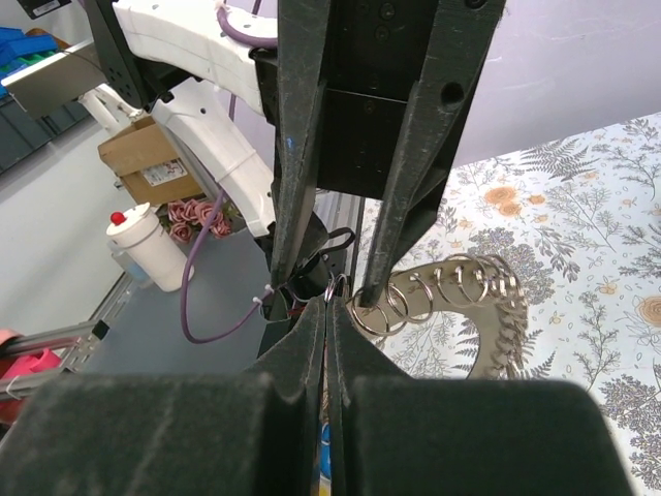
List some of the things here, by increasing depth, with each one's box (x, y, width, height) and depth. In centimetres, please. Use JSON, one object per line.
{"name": "beige ring holder with metal rings", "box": [347, 254, 181, 124], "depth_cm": 17.1}
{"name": "white bottle with red cap", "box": [106, 203, 81, 88], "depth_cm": 70.5}
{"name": "brown cardboard box", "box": [98, 117, 103, 88], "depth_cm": 97.1}
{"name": "blue plastic bin", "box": [0, 34, 58, 32], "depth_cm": 200.3}

